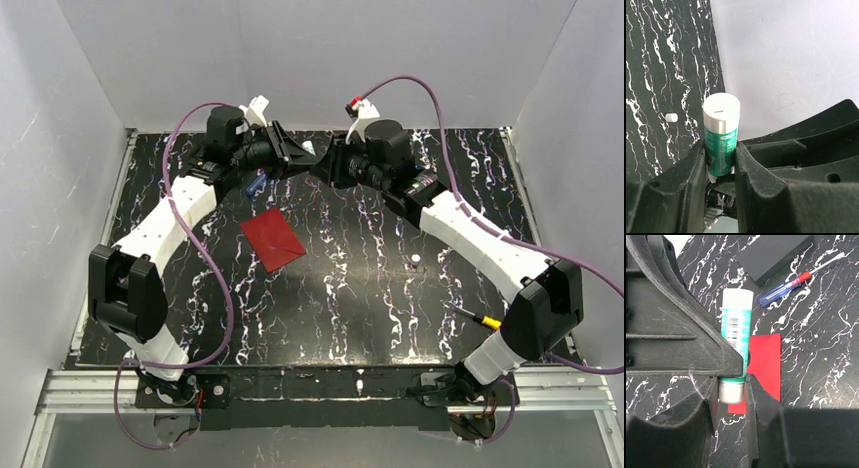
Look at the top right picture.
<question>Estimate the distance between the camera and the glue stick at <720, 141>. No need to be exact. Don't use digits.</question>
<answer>One hundred nineteen millimetres</answer>
